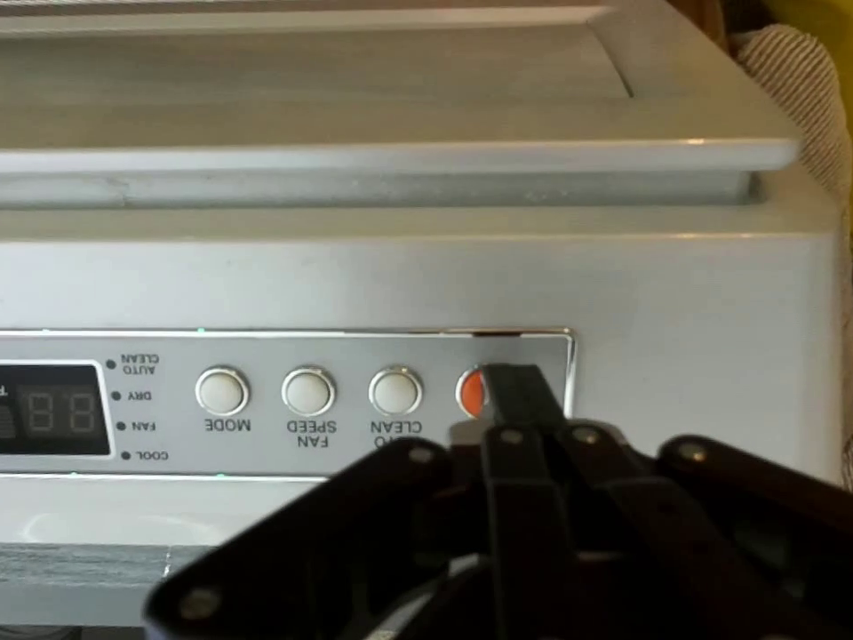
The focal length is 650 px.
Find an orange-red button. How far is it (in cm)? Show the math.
Pixel: (469, 394)
Endpoints: (468, 371), (472, 417)
Span in the image = sqrt((472 - 468)^2 + (417 - 371)^2) = 46 px
True span: about 1.4 cm
Depth = focal length * true span / span in the image = 650 * 1.4 / 46 = 19.8 cm
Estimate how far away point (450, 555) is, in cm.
12.6
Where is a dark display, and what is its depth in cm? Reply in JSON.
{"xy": [38, 412], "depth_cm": 19.8}
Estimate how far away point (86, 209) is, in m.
0.20
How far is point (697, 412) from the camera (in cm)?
19.2
